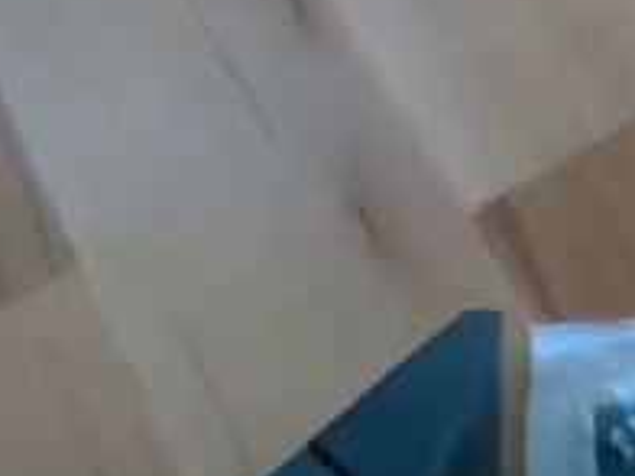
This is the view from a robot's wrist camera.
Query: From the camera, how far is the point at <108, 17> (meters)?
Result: Around 0.148 m
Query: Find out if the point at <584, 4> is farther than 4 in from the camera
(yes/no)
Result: Yes
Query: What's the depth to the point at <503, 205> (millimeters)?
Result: Around 131 mm
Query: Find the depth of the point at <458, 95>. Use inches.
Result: Around 5.4 in
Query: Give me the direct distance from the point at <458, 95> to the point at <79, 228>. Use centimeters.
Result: Around 5.0 cm
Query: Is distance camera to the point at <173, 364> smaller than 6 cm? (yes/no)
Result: No
